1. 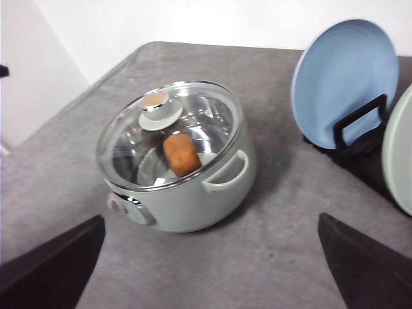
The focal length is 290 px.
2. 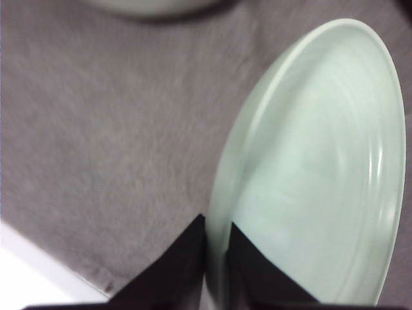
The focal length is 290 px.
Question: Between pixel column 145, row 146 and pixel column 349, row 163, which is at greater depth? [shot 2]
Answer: Pixel column 145, row 146 is further away.

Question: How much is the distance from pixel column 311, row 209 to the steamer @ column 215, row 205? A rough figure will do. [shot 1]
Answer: Around 6 in.

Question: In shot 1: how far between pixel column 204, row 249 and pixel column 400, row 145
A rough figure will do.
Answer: Somewhere around 12 in.

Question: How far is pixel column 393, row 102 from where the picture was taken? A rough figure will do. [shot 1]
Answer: 21 in or so.

